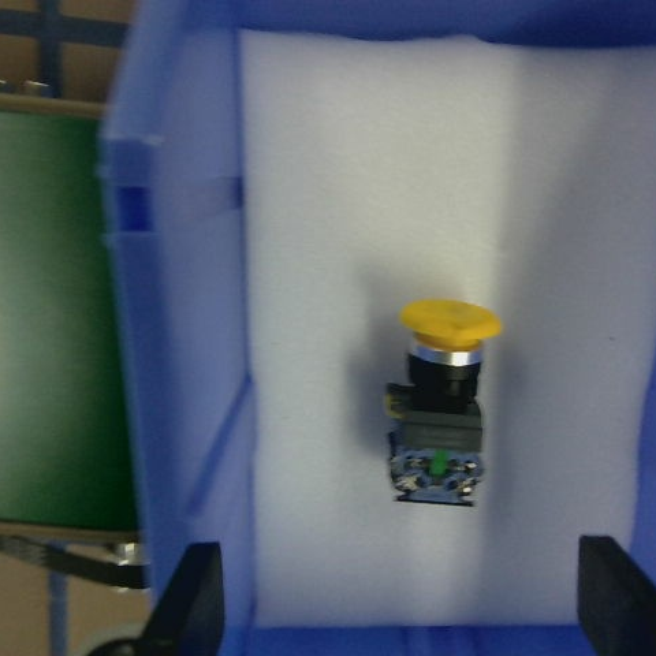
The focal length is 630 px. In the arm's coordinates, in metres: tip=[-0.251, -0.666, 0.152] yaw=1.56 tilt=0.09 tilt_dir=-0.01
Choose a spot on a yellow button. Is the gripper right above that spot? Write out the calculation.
Yellow button: at (446, 324)
Where the gripper would land: (376, 397)
Error right in the picture ≈ 0.029 m
Error up in the picture ≈ 0.039 m
Picture right, in the arm's axes = (cos(yaw), sin(yaw)) = (cos(1.56), sin(1.56)) = (0.011, 1.000)
Picture up, in the arm's axes = (-sin(yaw), cos(yaw)) = (-1.000, 0.011)
Move = error right × picture right + error up × picture up = 0.029 × (0.011, 1.000) + 0.039 × (-1.000, 0.011) = (-0.039, 0.029) m
Goal = tip + move = (-0.251, -0.666) + (-0.039, 0.029) = (-0.290, -0.637) m
Length of the move = √((-0.039)² + 0.029²) = 0.049 m
Lined up (within 0.02 m)? 0.049 ≥ 0.02, so no
